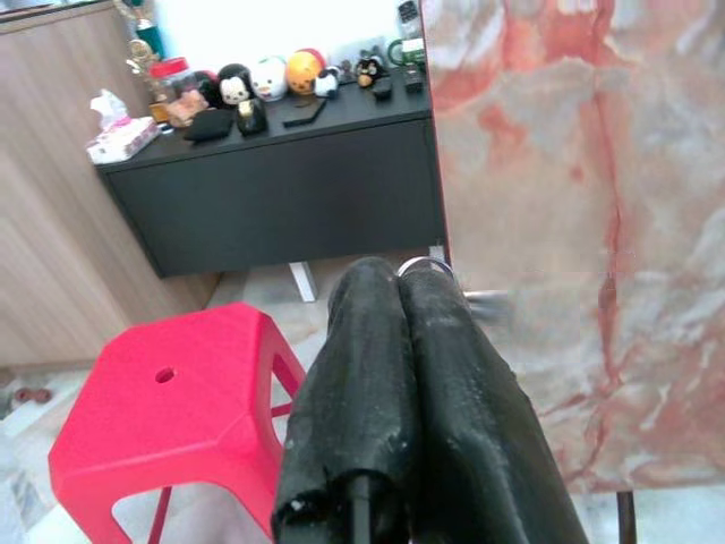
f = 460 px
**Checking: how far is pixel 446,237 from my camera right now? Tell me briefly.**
It's roughly 39.6 centimetres from the lens.

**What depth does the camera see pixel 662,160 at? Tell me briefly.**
Somewhere near 35.4 centimetres.

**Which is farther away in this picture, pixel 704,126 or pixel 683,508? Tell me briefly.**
I'd go with pixel 683,508.

